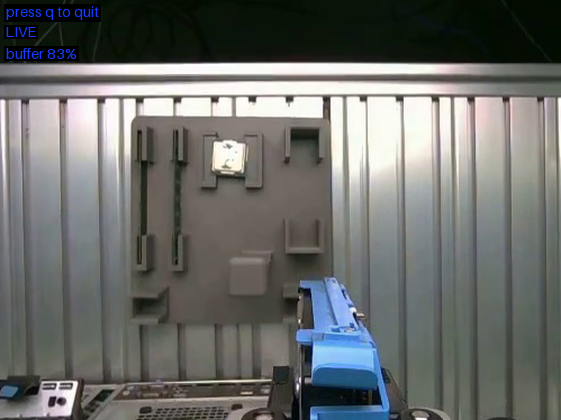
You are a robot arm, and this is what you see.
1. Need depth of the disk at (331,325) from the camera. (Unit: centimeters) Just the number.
15.2
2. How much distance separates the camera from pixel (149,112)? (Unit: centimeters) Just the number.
47.7
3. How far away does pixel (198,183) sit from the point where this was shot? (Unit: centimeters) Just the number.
46.5
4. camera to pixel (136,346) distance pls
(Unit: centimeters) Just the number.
47.8
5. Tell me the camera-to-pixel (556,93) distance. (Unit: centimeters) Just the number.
47.0
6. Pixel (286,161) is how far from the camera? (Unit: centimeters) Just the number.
45.9
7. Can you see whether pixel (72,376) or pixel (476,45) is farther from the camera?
pixel (476,45)
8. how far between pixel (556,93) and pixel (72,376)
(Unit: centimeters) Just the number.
60.6
